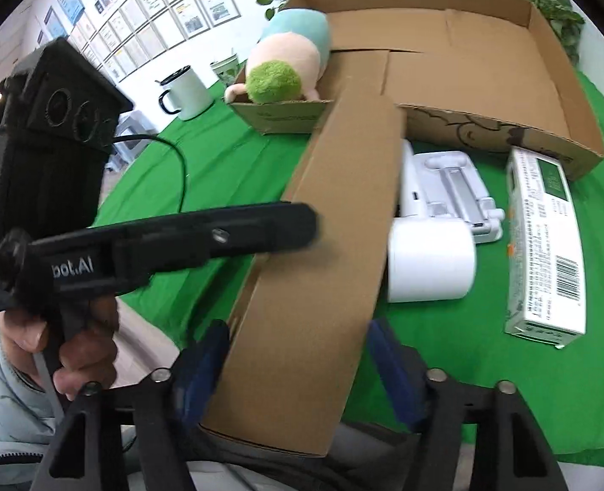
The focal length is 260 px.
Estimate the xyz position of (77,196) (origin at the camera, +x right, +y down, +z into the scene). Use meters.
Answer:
(-0.117, -0.026, 0.097)

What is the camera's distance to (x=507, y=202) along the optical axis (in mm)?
206

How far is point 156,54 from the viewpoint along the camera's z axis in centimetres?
176.7

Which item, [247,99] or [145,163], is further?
[145,163]

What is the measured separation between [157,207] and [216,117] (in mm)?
233

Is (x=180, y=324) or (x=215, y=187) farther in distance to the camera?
(x=215, y=187)

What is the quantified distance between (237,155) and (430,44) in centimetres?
41.6

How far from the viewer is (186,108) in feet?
1.58

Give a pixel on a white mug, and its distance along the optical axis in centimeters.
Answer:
[184, 91], 45.0 centimeters

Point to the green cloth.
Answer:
(489, 363)

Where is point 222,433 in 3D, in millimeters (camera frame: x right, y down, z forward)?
(-37, 88, 95)

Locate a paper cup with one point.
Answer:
[226, 66]

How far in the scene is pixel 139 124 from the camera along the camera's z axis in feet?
8.90

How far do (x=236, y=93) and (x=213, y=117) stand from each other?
0.21m

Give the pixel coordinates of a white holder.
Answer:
[455,189]

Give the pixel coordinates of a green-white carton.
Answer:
[549, 240]

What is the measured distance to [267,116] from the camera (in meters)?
0.32

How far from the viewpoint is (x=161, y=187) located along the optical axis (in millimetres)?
390

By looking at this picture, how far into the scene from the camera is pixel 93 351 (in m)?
0.11

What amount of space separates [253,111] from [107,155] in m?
0.24

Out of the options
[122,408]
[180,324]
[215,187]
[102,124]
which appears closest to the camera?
[122,408]

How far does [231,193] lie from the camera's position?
332 millimetres
